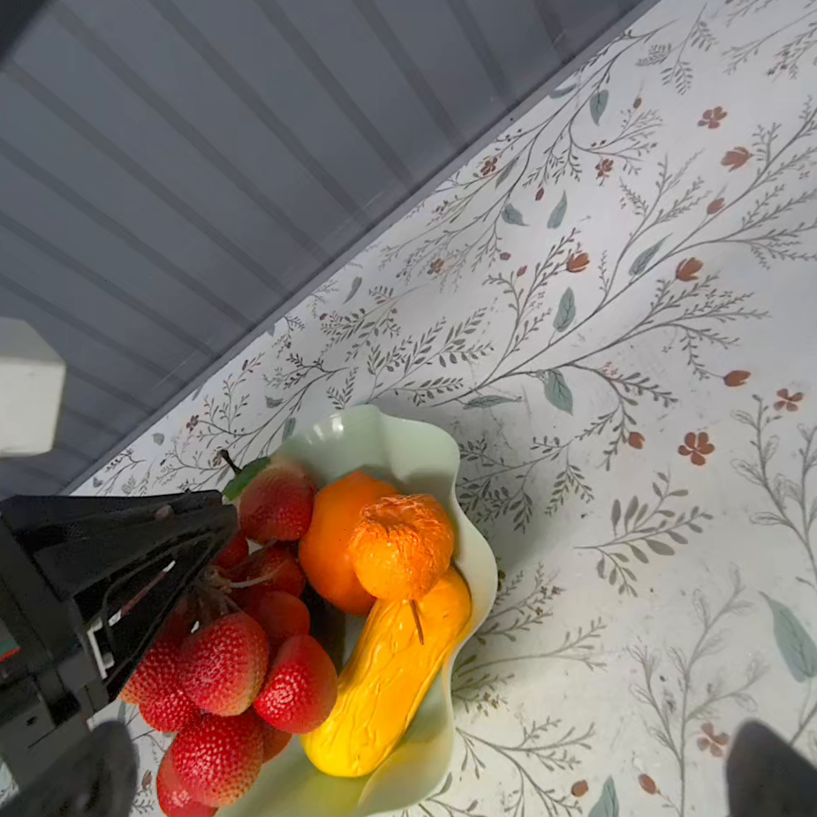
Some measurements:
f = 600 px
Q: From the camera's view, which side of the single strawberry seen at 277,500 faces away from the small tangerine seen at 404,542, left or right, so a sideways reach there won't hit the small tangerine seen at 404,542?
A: Left.
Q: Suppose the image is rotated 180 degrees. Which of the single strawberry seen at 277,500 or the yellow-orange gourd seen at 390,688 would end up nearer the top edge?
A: The yellow-orange gourd.
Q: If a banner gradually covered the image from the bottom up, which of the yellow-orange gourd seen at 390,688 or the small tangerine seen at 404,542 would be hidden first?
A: The yellow-orange gourd.
